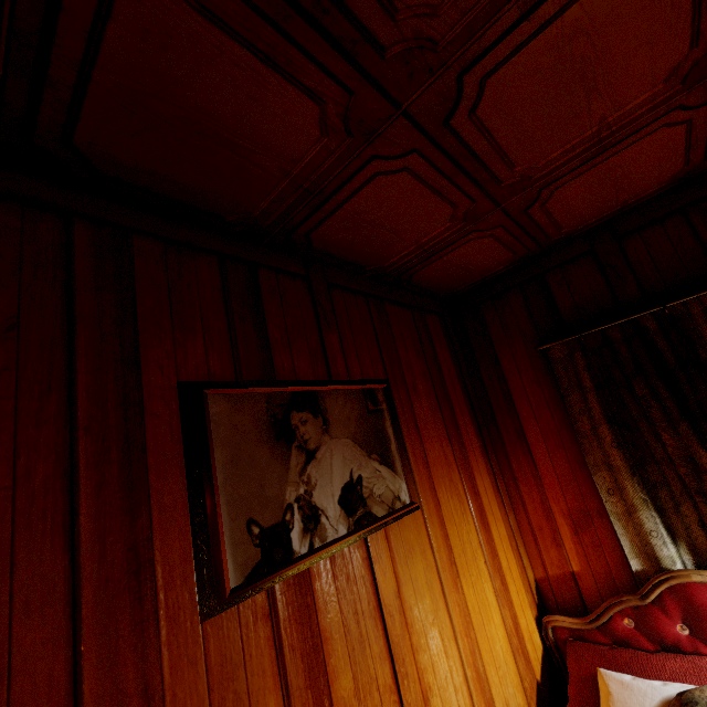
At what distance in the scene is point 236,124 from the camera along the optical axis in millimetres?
1004

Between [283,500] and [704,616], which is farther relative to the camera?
[704,616]

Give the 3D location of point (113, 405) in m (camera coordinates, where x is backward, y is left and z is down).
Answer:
(-0.94, 0.64, 0.14)

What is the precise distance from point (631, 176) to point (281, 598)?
2.32m

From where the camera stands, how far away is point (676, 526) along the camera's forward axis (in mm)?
1796

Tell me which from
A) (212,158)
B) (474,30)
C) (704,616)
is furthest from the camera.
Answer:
(704,616)

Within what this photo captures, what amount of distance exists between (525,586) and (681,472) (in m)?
1.09

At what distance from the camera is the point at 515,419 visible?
2.41m

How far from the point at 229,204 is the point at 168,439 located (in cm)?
84

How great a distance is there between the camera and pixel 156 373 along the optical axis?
1.04 meters

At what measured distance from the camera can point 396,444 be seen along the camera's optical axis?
1715mm

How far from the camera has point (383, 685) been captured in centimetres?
123

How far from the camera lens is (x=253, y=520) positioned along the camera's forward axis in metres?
1.09

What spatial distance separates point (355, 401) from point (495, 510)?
1.32 m

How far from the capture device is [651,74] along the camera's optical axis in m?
1.17

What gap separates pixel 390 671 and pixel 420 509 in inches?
24.0

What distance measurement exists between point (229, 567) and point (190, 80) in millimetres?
1279

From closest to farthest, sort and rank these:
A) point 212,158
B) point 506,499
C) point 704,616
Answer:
point 212,158 → point 704,616 → point 506,499

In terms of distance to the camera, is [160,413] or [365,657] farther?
[365,657]

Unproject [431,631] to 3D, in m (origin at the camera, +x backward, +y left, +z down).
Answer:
(-1.47, -0.32, 1.16)

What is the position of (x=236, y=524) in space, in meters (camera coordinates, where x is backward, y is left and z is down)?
(-1.05, 0.35, 0.51)

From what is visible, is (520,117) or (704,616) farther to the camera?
(704,616)

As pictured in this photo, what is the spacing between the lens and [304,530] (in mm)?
1198
